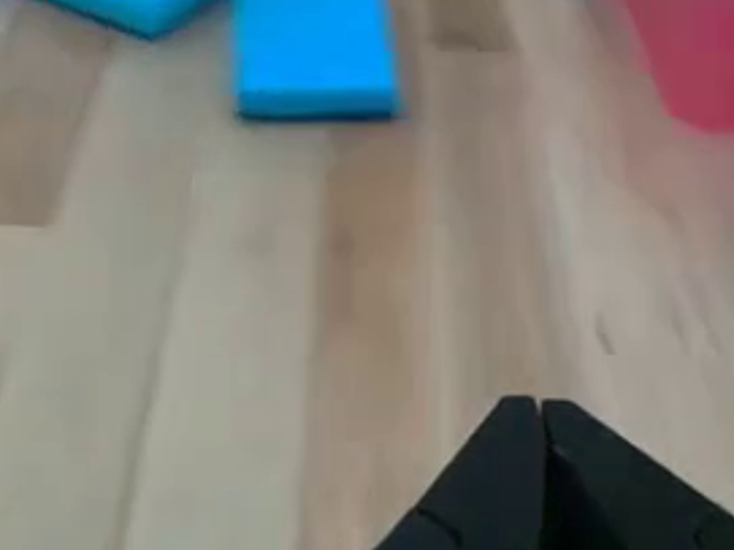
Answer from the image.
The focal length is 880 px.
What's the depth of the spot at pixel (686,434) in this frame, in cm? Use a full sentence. The distance between the lens and the spot at pixel (686,434) is 26.2 cm.
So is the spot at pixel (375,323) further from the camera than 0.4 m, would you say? No
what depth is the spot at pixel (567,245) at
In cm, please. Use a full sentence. The distance between the lens and the spot at pixel (567,245) is 31.5 cm.
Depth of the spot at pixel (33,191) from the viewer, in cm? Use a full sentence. The depth of the spot at pixel (33,191) is 32.6 cm.
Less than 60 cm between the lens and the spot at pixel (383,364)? Yes
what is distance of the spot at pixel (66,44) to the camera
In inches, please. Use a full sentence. In this image, the depth of the spot at pixel (66,44) is roughly 15.3 in.
